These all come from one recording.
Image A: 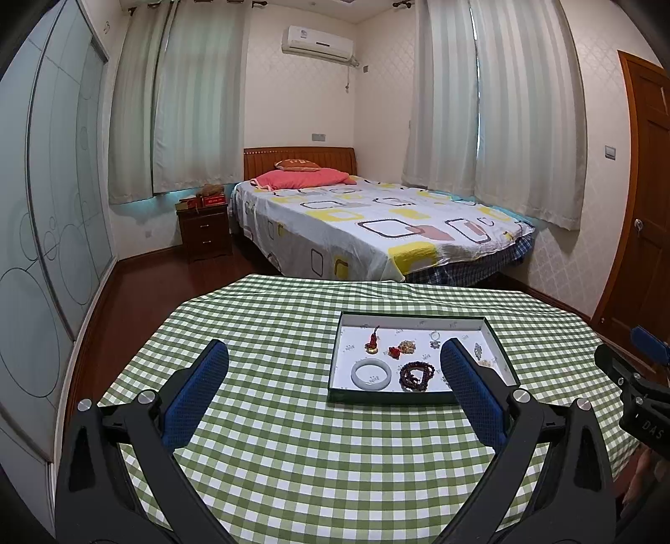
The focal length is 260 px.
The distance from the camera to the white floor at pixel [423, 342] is 49.4 centimeters.
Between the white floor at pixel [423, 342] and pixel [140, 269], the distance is 240.6 centimeters.
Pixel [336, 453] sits 28.3 centimeters from the camera.
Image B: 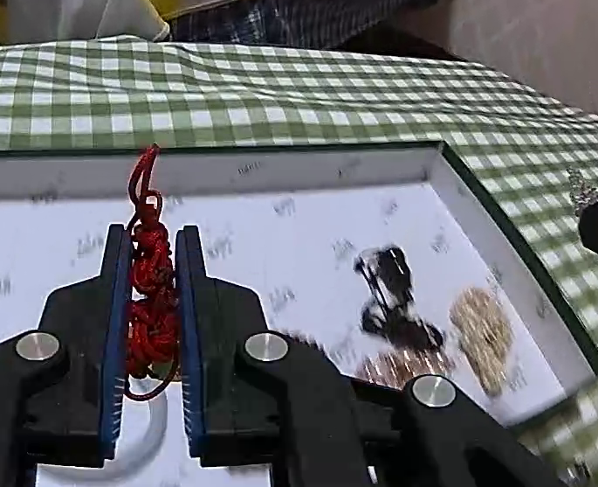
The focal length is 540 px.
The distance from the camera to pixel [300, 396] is 7.3 centimeters.
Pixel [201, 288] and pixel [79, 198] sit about 23.6 centimeters from each other.
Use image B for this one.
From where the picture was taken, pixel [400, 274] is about 32.6 centimeters away.
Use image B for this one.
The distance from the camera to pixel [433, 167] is 39.9 centimeters.
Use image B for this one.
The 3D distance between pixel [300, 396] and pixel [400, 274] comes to 26.0 centimeters.
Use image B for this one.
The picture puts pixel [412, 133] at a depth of 44.7 centimeters.
